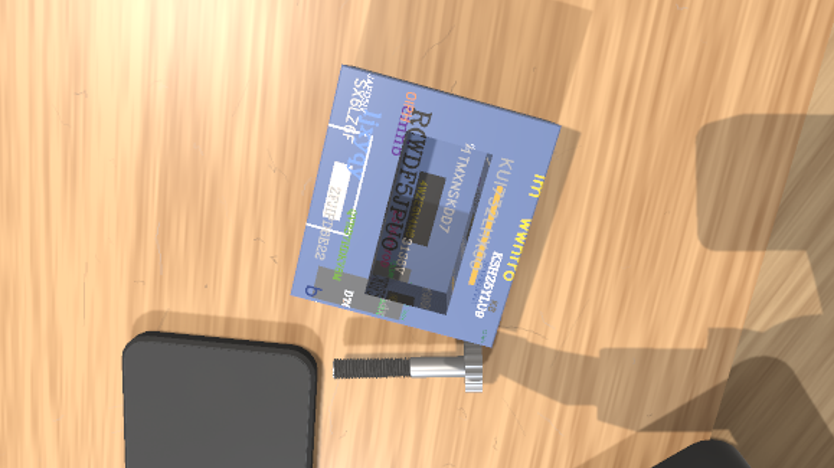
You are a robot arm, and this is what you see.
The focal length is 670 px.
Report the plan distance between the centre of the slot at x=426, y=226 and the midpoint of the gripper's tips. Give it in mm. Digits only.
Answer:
25
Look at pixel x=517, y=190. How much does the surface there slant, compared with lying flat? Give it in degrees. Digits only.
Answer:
0
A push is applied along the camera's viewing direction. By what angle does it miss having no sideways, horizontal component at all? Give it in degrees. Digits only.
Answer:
13
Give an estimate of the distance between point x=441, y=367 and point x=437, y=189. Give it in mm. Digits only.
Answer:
65
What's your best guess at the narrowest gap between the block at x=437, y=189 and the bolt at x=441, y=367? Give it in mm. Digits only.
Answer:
6
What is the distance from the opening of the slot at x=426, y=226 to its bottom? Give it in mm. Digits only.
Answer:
24
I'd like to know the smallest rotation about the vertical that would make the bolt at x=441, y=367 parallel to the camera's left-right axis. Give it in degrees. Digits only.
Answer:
2
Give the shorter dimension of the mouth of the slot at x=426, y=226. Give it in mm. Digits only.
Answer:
28
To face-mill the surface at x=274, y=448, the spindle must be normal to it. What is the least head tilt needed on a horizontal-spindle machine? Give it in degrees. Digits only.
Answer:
90
